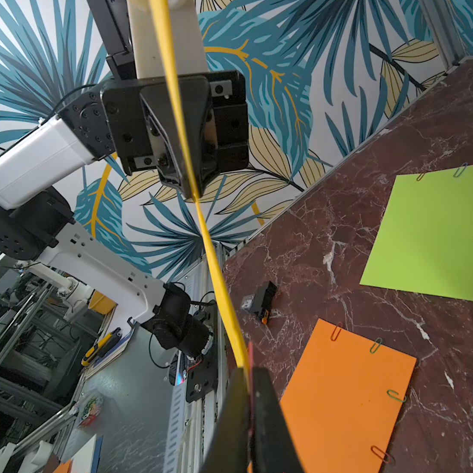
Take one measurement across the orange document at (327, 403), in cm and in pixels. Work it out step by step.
True size: about 14.3 cm
Edges: (286, 388), (392, 429)
Size in pixels = sqrt((392 - 286)^2 + (429 - 388)^2) = 114 px
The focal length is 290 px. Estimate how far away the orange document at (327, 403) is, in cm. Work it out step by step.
Distance = focal length * true size / size in pixels = 290 * 14.3 / 114 = 36.4 cm
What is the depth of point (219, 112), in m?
0.220
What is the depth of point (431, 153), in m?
0.513
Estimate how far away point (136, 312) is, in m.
0.495
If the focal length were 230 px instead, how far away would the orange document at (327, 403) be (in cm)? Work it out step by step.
Distance = focal length * true size / size in pixels = 230 * 14.3 / 114 = 28.9 cm
